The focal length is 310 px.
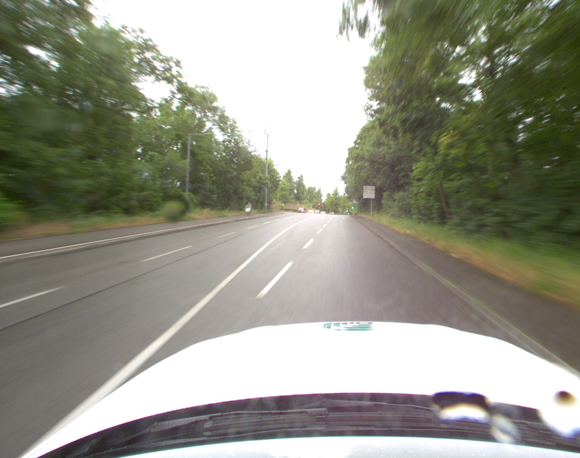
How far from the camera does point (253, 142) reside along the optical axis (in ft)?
162

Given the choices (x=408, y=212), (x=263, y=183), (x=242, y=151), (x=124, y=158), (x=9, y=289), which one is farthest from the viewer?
(x=263, y=183)

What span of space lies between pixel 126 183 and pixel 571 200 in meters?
24.2

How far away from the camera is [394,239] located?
12.5 m

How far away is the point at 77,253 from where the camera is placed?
11479 millimetres

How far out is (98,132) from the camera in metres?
19.6

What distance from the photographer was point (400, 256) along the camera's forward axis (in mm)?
8710

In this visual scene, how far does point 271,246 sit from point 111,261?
4.78 metres

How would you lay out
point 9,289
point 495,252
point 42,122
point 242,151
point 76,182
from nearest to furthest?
1. point 495,252
2. point 9,289
3. point 42,122
4. point 76,182
5. point 242,151

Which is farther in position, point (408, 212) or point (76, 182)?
point (408, 212)

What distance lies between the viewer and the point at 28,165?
15.7 metres

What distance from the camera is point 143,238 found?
52.0 ft

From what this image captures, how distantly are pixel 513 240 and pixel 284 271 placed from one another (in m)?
5.96

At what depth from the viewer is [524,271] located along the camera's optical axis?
511 cm

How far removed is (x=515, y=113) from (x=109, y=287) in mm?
8195

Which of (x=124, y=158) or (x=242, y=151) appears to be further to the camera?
(x=242, y=151)

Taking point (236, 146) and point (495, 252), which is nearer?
point (495, 252)

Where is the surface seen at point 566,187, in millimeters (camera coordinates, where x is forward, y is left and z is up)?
(5596, -5817, 825)

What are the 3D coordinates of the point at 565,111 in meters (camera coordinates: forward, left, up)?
(5.65, -5.99, 2.49)

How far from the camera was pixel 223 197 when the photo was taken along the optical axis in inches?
1704

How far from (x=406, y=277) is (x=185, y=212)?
95.1ft

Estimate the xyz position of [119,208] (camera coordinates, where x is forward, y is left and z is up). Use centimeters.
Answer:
(2222, 1065, 141)

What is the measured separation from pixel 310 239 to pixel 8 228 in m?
11.1
